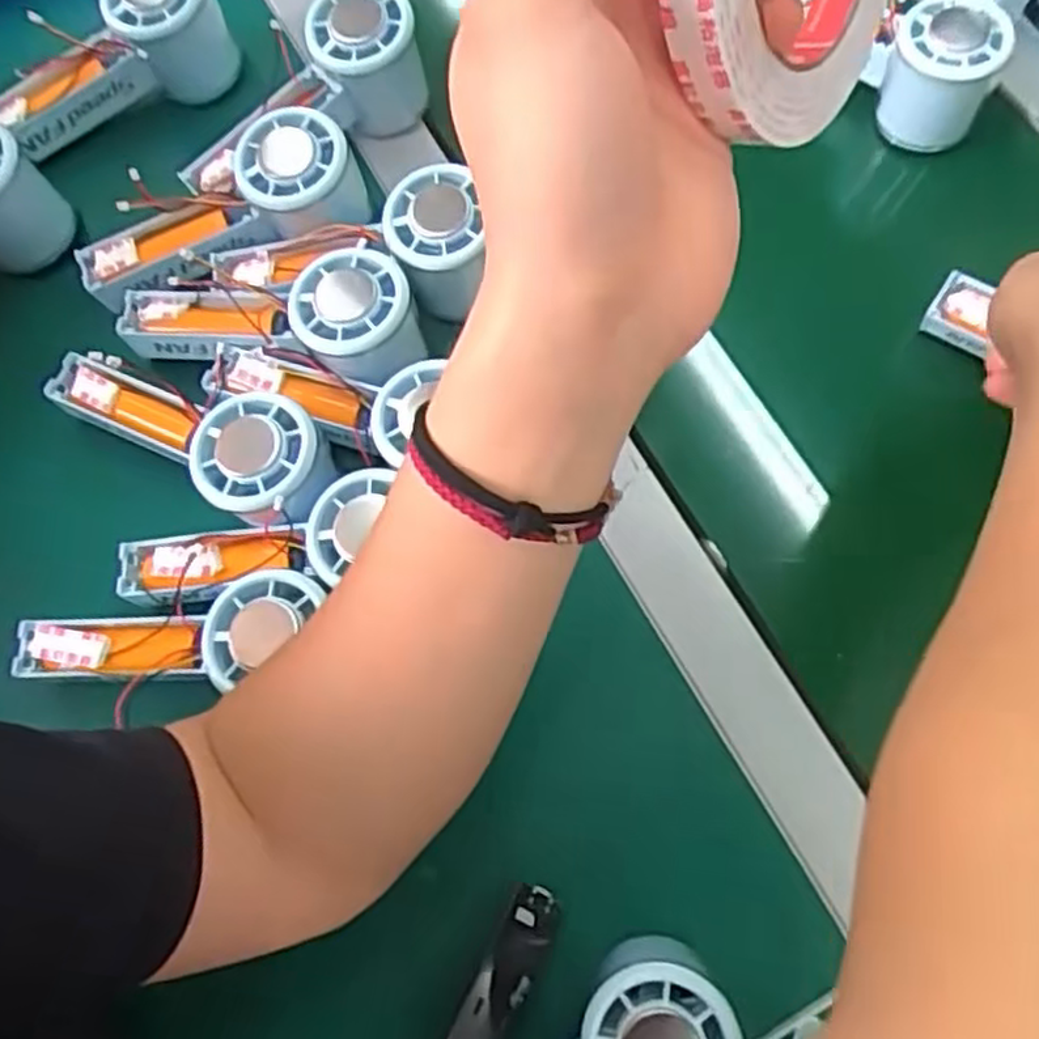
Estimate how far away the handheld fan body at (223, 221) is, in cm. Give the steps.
Edge pixels: (73, 257), (352, 154)
Actual span: about 15.5 cm
Span in the image = sqrt((352 - 73)^2 + (257 - 154)^2) = 297 px
Focal length: about 870 px
Distance = focal length * actual span / span in the image = 870 * 15.5 / 297 = 45.4 cm
